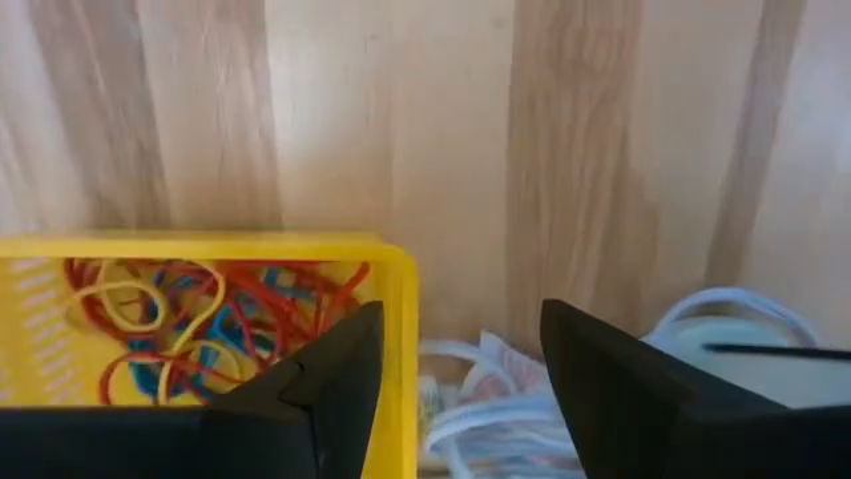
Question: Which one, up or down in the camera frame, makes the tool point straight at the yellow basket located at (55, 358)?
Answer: To be aimed dead at the yellow basket located at (55, 358), I should move in my camera view down.

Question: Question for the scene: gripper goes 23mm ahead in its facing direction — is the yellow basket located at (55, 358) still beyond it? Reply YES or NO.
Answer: YES

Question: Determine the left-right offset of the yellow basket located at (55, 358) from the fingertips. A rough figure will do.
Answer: Seen from the wrist camera, the yellow basket located at (55, 358) is offset from the fingertips by 156mm to the left.

